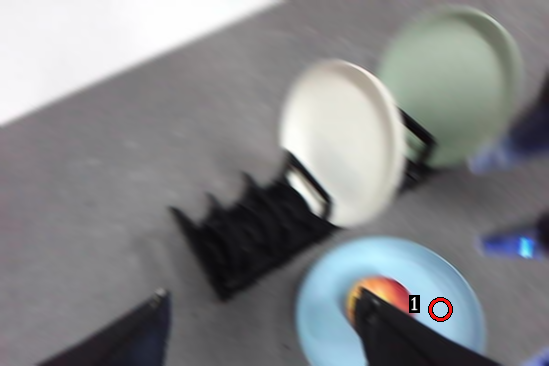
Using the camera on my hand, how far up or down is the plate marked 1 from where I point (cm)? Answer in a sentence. You need 19.5cm down.
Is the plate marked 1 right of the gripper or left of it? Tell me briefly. Easy: right.
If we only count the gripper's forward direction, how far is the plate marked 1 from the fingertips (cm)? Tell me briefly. About 30.0cm.
